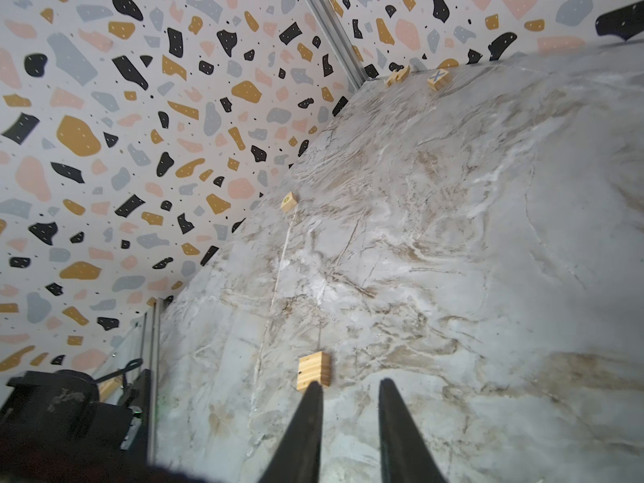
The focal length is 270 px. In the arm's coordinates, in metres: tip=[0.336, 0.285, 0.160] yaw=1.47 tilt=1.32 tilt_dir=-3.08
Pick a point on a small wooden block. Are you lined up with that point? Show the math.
Small wooden block: pixel (314, 364)
Spot straight below the gripper: (462, 460)
Gap right in the picture ~ -0.119 m
Gap up in the picture ~ 0.081 m
Picture right, in the arm's axes = (cos(yaw), sin(yaw)) = (cos(1.47), sin(1.47)) = (0.101, 0.995)
Picture up, in the arm's axes = (-sin(yaw), cos(yaw)) = (-0.995, 0.101)
Move = gap right * picture right + gap up * picture up = -0.119 * (0.101, 0.995) + 0.081 * (-0.995, 0.101) = (-0.093, -0.110) m
Goal = tip + move = (0.336, 0.285) + (-0.093, -0.110) = (0.243, 0.175) m
Length of the move = sqrt((-0.093)**2 + (-0.110)**2) = 0.144 m
Lined up (within 0.02 m)? 0.144 >= 0.02, so no
